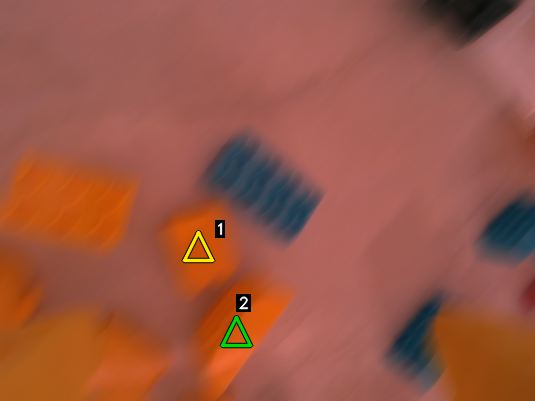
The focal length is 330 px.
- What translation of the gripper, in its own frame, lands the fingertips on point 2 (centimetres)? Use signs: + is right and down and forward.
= [-1.4, 6.3, 5.5]
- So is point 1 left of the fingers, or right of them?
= left
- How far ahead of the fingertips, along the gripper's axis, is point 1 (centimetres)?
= 7.8
